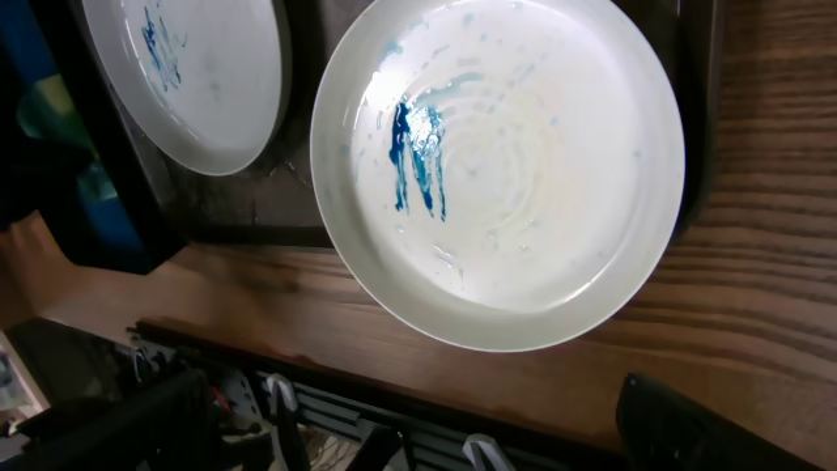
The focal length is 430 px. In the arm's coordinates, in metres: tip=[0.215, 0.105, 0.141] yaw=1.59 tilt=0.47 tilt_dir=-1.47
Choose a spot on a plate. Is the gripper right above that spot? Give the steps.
Plate: pixel (498, 158)
Spot straight below the gripper: (545, 191)
Gap right in the picture ≈ -0.026 m
Gap up in the picture ≈ 0.012 m
Picture right, in the arm's axes = (cos(yaw), sin(yaw)) = (cos(1.59), sin(1.59)) = (-0.019, 1.000)
Picture up, in the arm's axes = (-sin(yaw), cos(yaw)) = (-1.000, -0.019)
Move = gap right * picture right + gap up * picture up = -0.026 * (-0.019, 1.000) + 0.012 * (-1.000, -0.019) = (-0.012, -0.026) m
New position = tip + move = (0.215, 0.105) + (-0.012, -0.026) = (0.203, 0.079) m
Length of the move = sqrt((-0.012)^2 + (-0.026)^2) = 0.029 m
Lined up (within 0.02 m)? 0.029 >= 0.02, so no
